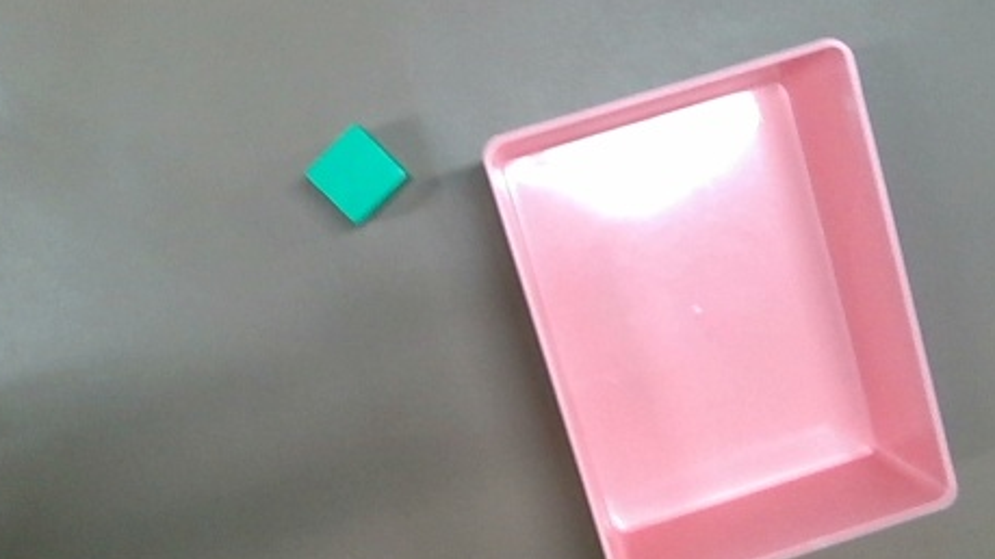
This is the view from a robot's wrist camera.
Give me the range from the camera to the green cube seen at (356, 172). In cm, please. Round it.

Somewhere near 56 cm.

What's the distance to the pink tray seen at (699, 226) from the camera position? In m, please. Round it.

Close to 0.63 m.

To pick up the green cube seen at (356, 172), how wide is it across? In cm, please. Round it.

My estimate is 5 cm.

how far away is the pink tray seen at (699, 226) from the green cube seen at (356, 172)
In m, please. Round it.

I get 0.25 m.

